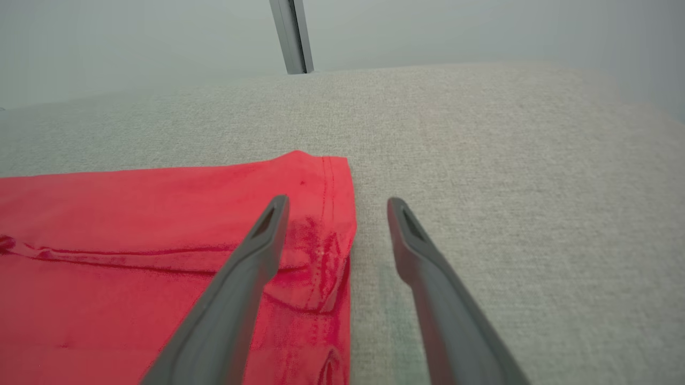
**Question:** Where along the depth axis is point (204, 179), counting from the camera, in mm?
**Answer:** 175

**Question:** Where along the depth axis is point (169, 62), counting from the camera, in mm?
**Answer:** 610

**Question:** Where along the depth axis is point (571, 126), counting from the camera, in mm?
**Answer:** 196

**Question:** Where along the depth axis is point (352, 108), counting from the camera, in mm?
**Answer:** 238

**Question:** Where along the depth axis is point (371, 235), counting from the camera, in mm?
**Answer:** 144

**Question:** Where along the depth axis is point (250, 248), counting from the camera, in mm?
**Answer:** 79

**Question:** If I'm looking through this camera, how far away is point (566, 66), in mm?
**Answer:** 273

